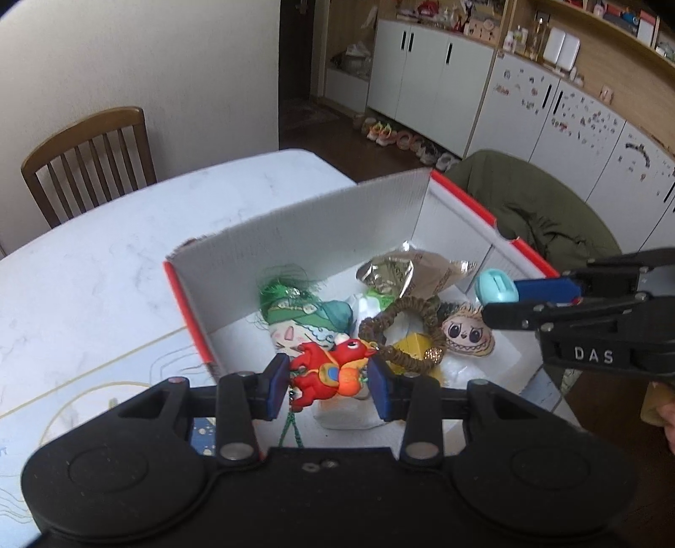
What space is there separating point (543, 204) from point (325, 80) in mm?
2716

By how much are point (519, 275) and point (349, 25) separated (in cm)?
285.0

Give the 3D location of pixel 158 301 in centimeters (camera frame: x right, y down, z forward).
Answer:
(-19.0, 1.6, 30.9)

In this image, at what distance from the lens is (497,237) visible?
10.79 inches

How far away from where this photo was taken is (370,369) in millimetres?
134

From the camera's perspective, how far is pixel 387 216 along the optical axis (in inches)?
13.05

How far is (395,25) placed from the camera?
1.612 m

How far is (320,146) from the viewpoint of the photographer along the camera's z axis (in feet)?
6.901

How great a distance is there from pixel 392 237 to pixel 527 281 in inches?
7.63

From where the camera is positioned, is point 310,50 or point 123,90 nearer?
point 123,90

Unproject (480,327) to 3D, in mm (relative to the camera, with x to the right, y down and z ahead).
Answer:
(128, 34, 248)

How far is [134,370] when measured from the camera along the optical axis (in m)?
0.256

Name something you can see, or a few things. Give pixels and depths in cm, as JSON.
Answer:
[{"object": "foil snack bag", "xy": [414, 270], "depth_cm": 27.7}, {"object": "red dragon keychain", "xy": [329, 371], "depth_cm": 14.9}, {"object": "brown scrunchie", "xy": [401, 329], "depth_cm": 26.6}, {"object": "white cardboard box", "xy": [304, 236], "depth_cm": 28.1}, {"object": "big-eyed face charm", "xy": [466, 333], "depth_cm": 24.8}, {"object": "wooden chair", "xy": [86, 133], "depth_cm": 65.7}]

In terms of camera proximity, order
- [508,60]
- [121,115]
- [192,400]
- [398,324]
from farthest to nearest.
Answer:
[508,60] → [121,115] → [398,324] → [192,400]

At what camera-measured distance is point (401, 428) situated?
0.245m

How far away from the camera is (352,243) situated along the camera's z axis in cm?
32.9

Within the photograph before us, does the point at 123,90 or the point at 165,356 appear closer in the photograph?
the point at 165,356

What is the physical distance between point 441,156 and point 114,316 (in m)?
2.212
